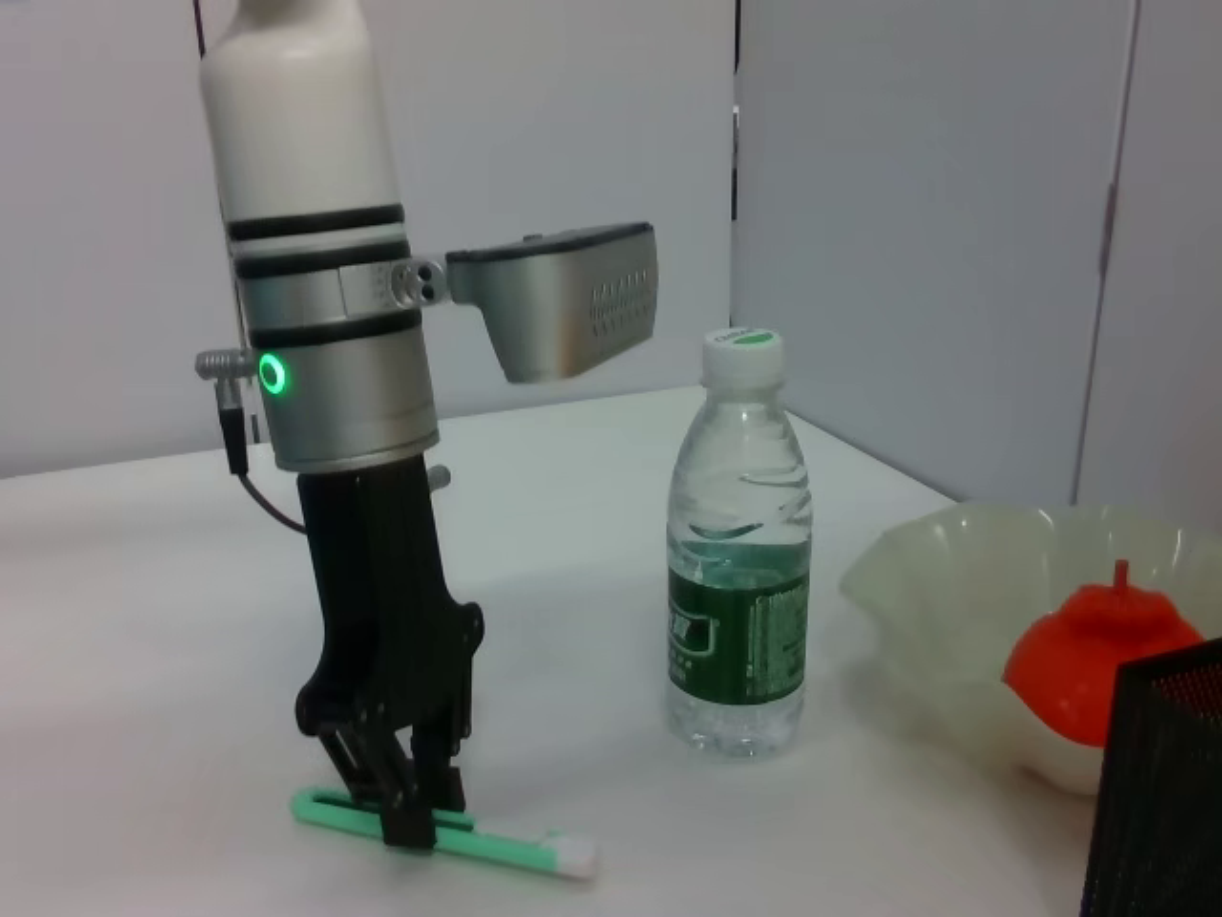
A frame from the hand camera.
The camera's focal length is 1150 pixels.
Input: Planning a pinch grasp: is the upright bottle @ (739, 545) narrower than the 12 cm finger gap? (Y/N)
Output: Y.
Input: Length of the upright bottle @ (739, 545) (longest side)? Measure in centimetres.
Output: About 18.1 cm.
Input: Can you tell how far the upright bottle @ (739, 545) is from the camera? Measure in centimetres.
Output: About 45.9 cm.
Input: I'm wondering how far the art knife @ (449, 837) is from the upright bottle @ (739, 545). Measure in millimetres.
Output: About 157 mm.
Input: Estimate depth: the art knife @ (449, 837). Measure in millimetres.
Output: About 438 mm.
